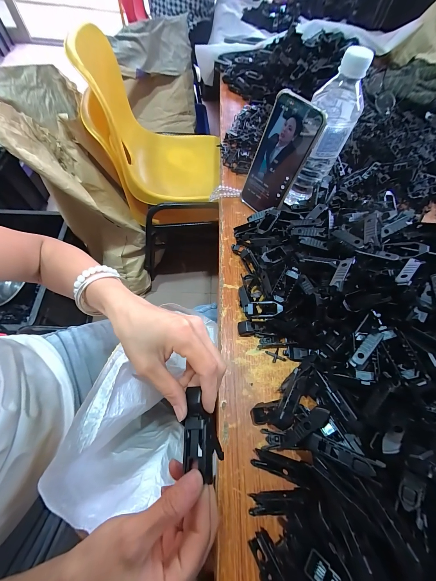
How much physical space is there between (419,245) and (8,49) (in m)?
2.740

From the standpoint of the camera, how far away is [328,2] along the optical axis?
34.23 inches

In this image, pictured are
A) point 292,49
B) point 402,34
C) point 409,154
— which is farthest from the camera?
point 402,34

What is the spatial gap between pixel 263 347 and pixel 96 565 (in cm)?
24.1

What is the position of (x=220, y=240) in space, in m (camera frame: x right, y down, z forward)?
(0.004, -0.086, 0.393)

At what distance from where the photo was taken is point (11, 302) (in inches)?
29.45

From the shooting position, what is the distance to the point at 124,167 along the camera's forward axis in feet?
1.908

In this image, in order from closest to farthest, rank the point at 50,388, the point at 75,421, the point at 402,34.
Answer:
1. the point at 75,421
2. the point at 50,388
3. the point at 402,34

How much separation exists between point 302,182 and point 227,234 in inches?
6.12

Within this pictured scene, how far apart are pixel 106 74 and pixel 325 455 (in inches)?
36.55

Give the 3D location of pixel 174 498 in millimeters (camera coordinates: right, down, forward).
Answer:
(-31, 149, 163)

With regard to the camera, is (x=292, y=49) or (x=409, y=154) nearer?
(x=409, y=154)

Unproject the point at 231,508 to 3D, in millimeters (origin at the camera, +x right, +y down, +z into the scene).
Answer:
(14, 226, 237)

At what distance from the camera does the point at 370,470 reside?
0.201m

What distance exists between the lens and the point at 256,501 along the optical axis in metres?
0.235

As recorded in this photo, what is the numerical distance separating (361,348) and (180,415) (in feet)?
0.621

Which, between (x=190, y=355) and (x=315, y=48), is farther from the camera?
(x=315, y=48)

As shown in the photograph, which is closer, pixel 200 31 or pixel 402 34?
pixel 402 34

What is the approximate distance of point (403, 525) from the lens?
18.4 cm

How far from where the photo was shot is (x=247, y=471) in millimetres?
252

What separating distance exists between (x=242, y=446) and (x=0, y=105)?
2.510 feet

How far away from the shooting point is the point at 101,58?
1.900ft

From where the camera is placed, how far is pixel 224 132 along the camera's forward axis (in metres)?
0.521
